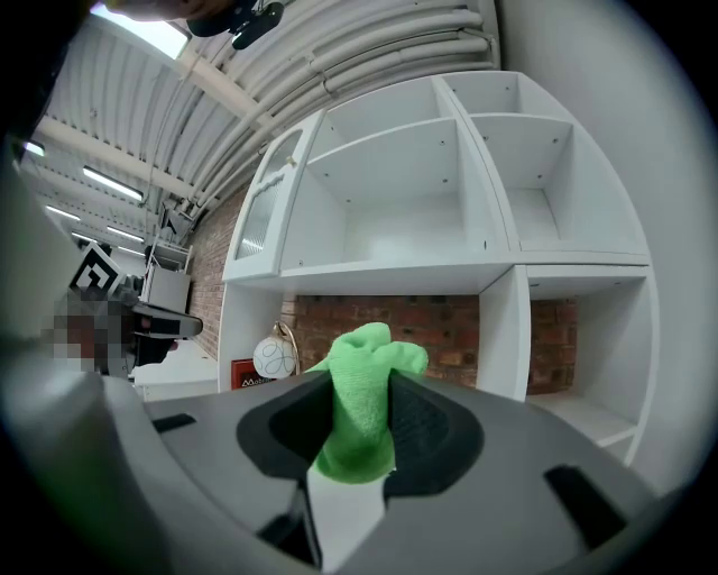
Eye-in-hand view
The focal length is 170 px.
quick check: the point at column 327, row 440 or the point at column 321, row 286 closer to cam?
Of the point at column 321, row 286 and the point at column 327, row 440, the one nearer the lens is the point at column 327, row 440.
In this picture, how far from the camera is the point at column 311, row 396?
From where the picture was taken, the point at column 311, row 396 is about 7.7 cm away.
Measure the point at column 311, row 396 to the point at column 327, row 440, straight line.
The point at column 311, row 396 and the point at column 327, row 440 are 5.2 cm apart.
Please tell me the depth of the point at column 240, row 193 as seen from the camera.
In camera coordinates, the point at column 240, row 193 has a depth of 151.4 cm.
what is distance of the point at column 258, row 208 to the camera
From the viewpoint of this photo, the point at column 258, row 208 is 45.2 cm away.
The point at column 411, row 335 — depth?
The point at column 411, row 335 lies at roughly 49.5 cm from the camera.
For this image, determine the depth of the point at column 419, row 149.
The distance from the camera to the point at column 419, row 149 comes out to 33.2 cm.
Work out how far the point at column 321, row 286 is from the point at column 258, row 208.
Measured in 3D, the distance from the point at column 321, row 286 to the point at column 258, row 208 is 32.3 cm.
